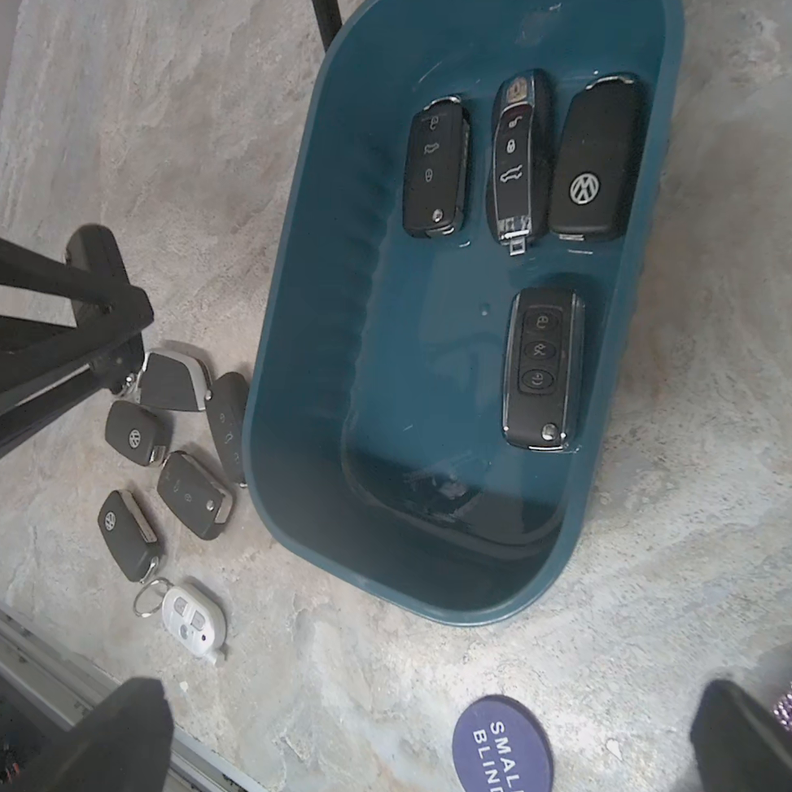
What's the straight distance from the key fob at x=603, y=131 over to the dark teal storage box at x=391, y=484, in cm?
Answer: 19.0 cm
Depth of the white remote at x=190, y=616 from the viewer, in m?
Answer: Its depth is about 0.359 m.
